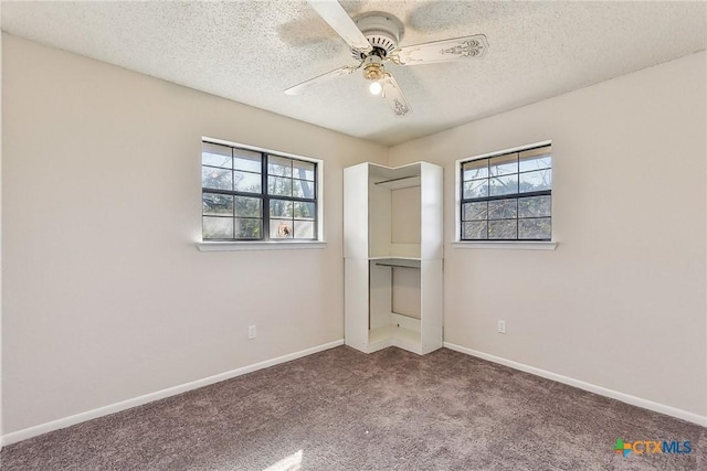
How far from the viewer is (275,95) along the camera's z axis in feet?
9.68

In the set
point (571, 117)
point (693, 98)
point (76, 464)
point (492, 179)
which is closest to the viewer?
point (76, 464)

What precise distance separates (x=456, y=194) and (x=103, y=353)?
11.6ft

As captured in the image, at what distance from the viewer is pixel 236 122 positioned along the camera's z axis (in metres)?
3.11

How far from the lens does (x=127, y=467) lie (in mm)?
1861

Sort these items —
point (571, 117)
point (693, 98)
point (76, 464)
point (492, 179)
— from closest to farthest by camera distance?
point (76, 464) < point (693, 98) < point (571, 117) < point (492, 179)

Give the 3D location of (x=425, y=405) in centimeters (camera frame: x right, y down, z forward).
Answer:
(55, 129, 252)

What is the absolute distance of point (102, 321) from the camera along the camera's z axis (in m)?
2.39

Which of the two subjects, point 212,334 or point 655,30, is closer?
point 655,30

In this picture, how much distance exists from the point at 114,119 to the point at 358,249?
8.07 feet

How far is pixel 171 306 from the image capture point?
107 inches

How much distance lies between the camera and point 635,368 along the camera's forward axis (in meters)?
2.51

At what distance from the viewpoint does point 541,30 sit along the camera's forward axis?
2033 mm

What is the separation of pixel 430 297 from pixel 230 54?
293cm

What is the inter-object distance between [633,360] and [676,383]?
0.84ft

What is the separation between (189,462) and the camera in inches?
74.7

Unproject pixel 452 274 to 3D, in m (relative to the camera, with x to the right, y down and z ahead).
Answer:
(1.12, 0.44, 3.76)

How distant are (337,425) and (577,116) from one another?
3.12 metres

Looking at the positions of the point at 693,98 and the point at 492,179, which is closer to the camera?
the point at 693,98

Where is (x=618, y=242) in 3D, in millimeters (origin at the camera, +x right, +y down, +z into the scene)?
(2079, 52, 2602)

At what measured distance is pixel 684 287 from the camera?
2.32m

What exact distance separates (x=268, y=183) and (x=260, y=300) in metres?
1.19

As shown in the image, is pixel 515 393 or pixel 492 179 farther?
pixel 492 179
